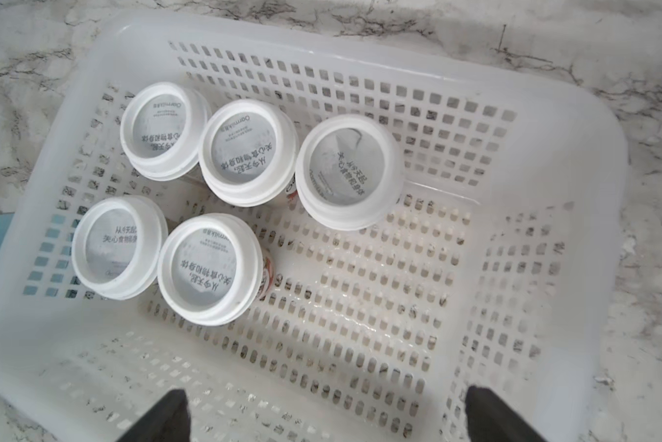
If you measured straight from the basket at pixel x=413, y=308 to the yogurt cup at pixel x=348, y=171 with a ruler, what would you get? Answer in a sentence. The vector from the basket at pixel x=413, y=308 to the yogurt cup at pixel x=348, y=171 has a length of 12.2 centimetres.
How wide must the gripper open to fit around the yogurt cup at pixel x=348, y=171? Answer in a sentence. The yogurt cup at pixel x=348, y=171 has a width of 6.6 centimetres.
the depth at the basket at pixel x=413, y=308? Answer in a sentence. The basket at pixel x=413, y=308 sits 26.2 centimetres from the camera.
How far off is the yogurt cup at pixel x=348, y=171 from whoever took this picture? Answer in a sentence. Looking through the camera, the yogurt cup at pixel x=348, y=171 is about 20.7 centimetres away.
